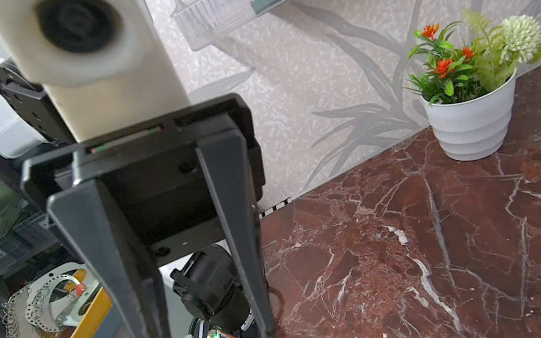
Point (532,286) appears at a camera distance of 13.3 in.
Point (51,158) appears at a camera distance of 5.6 in.
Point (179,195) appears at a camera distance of 6.4 in.
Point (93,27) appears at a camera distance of 3.9 in.
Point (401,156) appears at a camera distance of 24.8 in.
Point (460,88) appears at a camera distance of 19.3 in.
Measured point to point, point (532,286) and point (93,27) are 17.9 in apart.
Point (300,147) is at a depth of 29.3 in.
